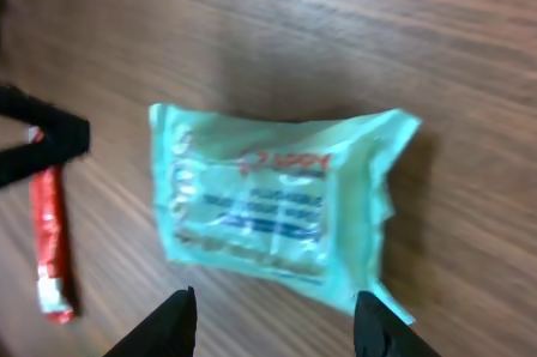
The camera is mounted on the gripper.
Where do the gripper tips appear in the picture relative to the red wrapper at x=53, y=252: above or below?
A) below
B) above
A
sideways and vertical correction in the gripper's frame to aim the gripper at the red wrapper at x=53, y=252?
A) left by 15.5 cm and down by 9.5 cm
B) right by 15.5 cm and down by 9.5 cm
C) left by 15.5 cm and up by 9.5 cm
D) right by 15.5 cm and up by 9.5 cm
A
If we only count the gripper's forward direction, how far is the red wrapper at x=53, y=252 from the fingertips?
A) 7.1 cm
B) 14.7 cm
B
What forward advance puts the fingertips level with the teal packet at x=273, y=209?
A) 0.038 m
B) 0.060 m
B
